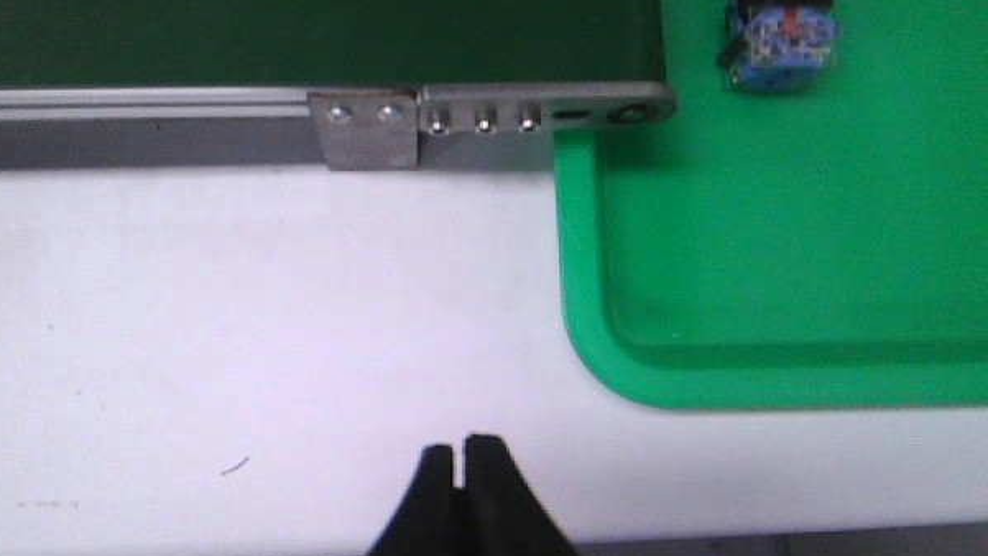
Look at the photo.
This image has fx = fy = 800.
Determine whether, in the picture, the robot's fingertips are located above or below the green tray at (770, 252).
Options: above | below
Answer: below
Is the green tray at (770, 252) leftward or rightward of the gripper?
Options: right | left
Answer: right
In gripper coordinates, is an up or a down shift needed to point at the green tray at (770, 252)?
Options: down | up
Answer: down
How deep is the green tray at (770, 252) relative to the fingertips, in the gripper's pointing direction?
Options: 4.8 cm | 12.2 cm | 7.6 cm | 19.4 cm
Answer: 19.4 cm
